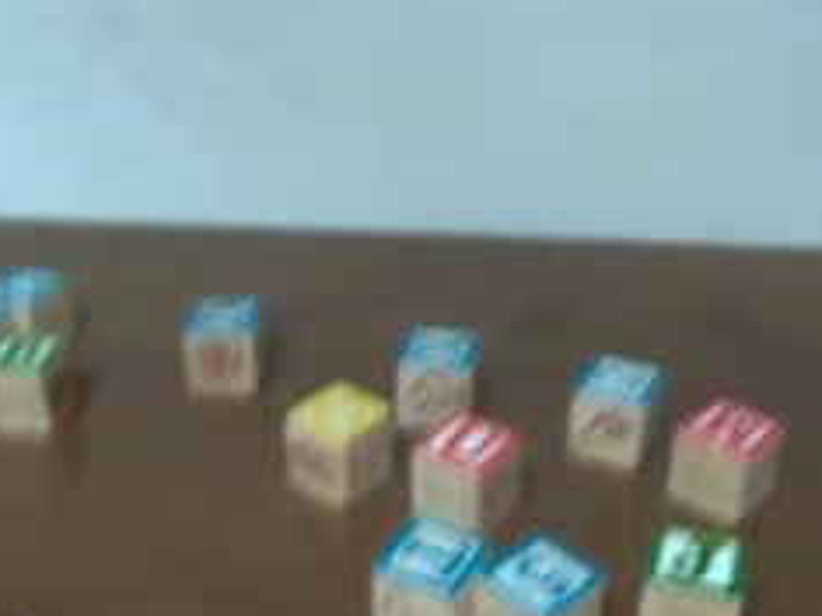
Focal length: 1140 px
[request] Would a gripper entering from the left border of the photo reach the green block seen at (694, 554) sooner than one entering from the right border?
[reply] no
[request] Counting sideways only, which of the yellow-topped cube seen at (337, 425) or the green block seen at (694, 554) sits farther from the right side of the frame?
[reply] the yellow-topped cube
